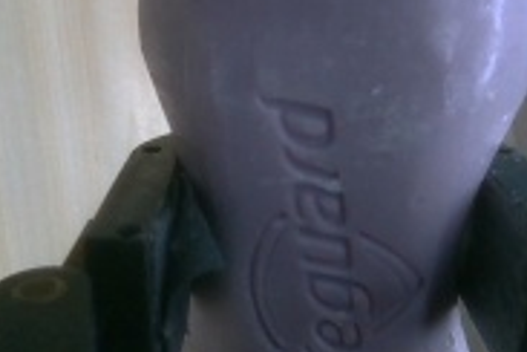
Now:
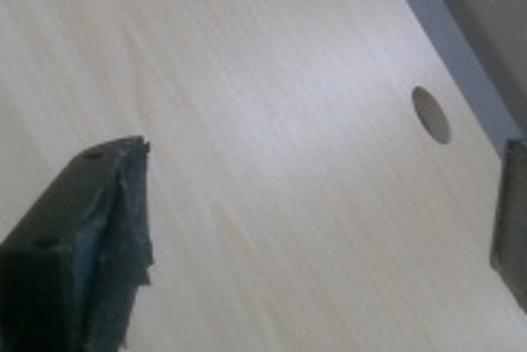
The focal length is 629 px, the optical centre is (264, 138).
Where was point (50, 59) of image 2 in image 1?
[47, 130]
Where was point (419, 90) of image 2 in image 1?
hidden
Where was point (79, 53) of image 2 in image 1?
[78, 128]
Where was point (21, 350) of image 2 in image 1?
on the gripper
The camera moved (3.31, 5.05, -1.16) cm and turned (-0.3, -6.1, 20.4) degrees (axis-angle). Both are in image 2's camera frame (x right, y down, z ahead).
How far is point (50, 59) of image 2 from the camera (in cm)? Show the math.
In image 1: (47, 130)
Lens distortion: small
Without the rotation = (47, 130) rotated by (0.3, 6.1, -20.4) degrees = (128, 189)
Parallax in y = 189 - 59 = 130 px
Pixels from centre = 189 - 138 = 51 px
Depth = (focal length * move down - pixels from centre * move ahead) / parallax = (629 * 5.05 - 51 * (-1.16)) / 130 = (3176.45 - (-59.16)) / 130 = 3235.61 / 130 = 24.9 cm
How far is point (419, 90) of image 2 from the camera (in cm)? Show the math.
In image 1: hidden, so can't triangulate
Estimated depth ≈ 49.7 cm
